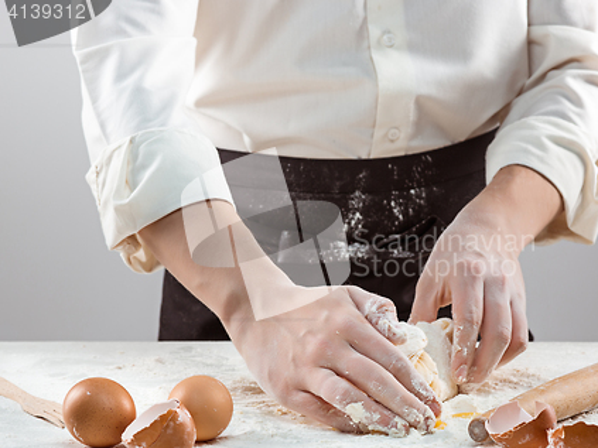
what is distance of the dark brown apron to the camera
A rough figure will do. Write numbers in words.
Forty inches.
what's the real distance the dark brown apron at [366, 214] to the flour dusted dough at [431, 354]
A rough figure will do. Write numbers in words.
Eight inches.
